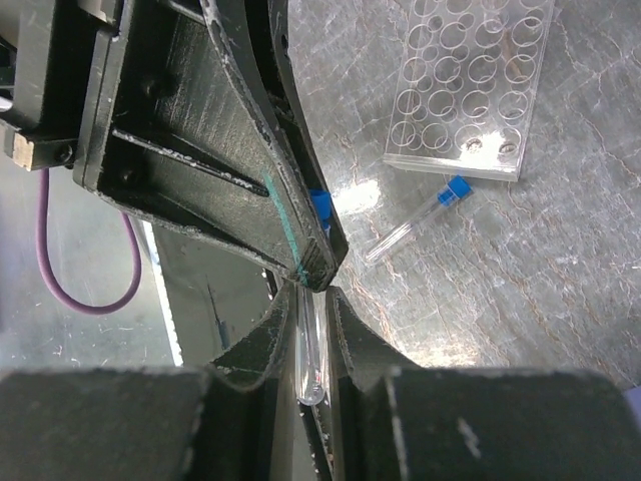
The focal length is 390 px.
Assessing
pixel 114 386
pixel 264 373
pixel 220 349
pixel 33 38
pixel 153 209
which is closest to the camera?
pixel 114 386

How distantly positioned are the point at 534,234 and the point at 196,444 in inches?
9.57

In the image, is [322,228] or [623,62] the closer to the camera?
[322,228]

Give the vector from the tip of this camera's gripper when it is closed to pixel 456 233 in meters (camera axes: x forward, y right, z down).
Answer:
(0.104, 0.091, -0.026)

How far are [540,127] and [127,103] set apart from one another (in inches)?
8.72

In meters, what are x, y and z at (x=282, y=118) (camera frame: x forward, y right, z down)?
(0.123, -0.011, -0.038)

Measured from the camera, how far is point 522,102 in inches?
8.44

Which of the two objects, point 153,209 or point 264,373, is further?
point 153,209

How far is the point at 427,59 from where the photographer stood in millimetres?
258

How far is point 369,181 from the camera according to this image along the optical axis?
11.02 inches

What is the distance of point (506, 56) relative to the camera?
234mm

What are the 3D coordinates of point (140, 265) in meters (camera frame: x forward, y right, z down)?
(0.390, -0.177, 0.024)

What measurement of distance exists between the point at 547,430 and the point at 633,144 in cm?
24.4

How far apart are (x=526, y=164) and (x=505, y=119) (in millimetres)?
37

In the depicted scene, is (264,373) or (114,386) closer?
(114,386)

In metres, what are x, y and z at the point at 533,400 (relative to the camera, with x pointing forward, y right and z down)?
(0.032, 0.018, 0.013)

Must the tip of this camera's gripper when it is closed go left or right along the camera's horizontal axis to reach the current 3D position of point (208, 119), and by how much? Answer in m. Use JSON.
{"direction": "left", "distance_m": 0.031}

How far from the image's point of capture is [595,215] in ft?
0.714

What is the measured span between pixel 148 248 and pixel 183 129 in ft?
0.959

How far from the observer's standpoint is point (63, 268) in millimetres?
452

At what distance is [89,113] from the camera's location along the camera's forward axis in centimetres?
11.2

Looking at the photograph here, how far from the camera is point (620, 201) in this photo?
21.2cm

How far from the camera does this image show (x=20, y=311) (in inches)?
19.71

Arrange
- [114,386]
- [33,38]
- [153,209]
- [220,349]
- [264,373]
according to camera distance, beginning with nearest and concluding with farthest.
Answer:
[114,386] → [264,373] → [33,38] → [153,209] → [220,349]

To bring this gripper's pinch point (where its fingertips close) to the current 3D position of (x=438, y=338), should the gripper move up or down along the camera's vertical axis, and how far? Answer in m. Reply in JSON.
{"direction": "down", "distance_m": 0.044}

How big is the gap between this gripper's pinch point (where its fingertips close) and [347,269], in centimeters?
14.2
